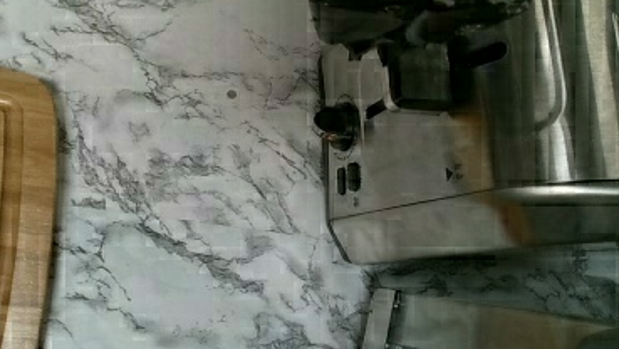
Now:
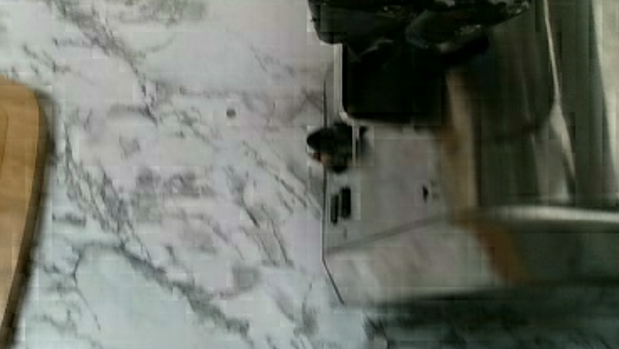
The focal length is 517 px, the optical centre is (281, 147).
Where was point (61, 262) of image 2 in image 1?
[86, 243]
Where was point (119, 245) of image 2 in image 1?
[140, 224]
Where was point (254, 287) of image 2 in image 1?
[265, 252]
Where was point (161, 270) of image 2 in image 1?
[181, 243]
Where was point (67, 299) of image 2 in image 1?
[96, 276]
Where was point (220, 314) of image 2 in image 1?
[237, 277]
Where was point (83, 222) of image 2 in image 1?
[102, 205]
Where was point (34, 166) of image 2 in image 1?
[54, 156]
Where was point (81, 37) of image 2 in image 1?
[80, 24]
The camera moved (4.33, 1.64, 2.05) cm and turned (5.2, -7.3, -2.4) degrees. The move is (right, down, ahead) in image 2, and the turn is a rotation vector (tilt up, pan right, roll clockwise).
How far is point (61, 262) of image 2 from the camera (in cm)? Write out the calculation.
Same point in image 1: (86, 243)
Lens distortion: small
Corrected for the turn = (86, 243) rotated by (-5.2, 7.3, 2.4) degrees = (150, 281)
Shift in x = 150 - 61 = 89 px
Pixels from centre = 150 - 281 = -131 px
Depth = (focal length * move right - pixels from centre * move ahead) / shift = (517 * 4.33 - (-131) * 2.05) / 89 = (2238.61 - (-268.55)) / 89 = 2507.16 / 89 = 28.2 cm
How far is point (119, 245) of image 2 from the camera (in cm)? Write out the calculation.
Same point in image 1: (140, 224)
Lens distortion: small
Corrected for the turn = (140, 224) rotated by (-5.2, 7.3, 2.4) degrees = (203, 265)
Shift in x = 203 - 119 = 84 px
Pixels from centre = 203 - 281 = -78 px
Depth = (focal length * move right - pixels from centre * move ahead) / shift = (517 * 4.33 - (-78) * 2.05) / 84 = (2238.61 - (-159.9)) / 84 = 2398.51 / 84 = 28.6 cm
